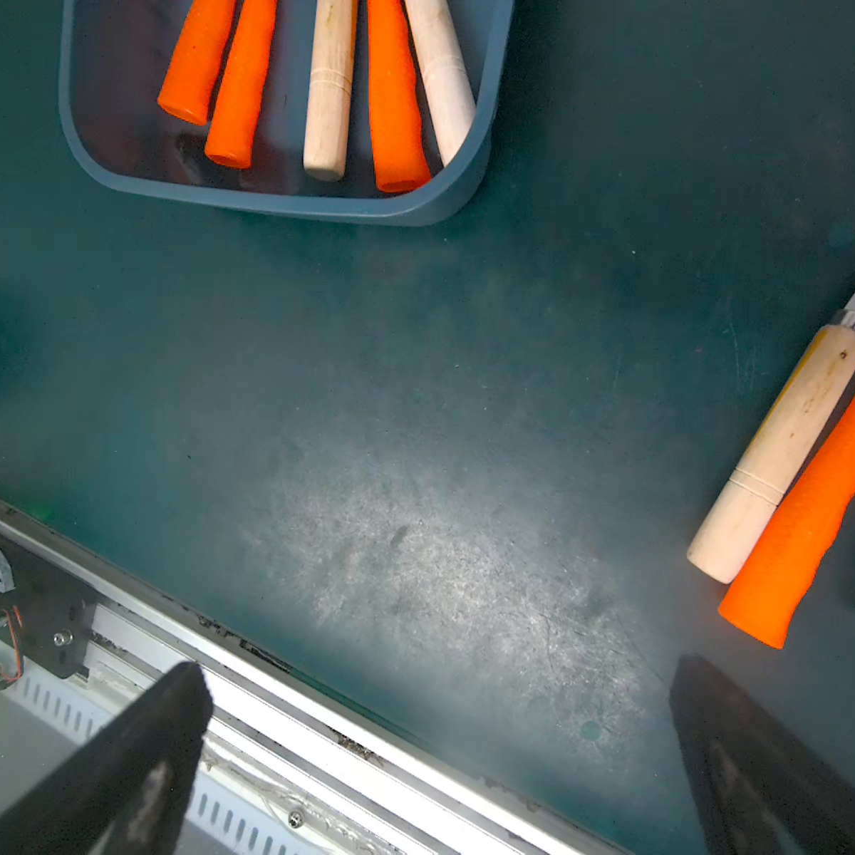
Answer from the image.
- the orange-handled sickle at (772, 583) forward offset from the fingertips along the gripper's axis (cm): 12
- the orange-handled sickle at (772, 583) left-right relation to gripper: right
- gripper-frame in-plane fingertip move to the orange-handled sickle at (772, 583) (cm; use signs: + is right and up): 17, -8
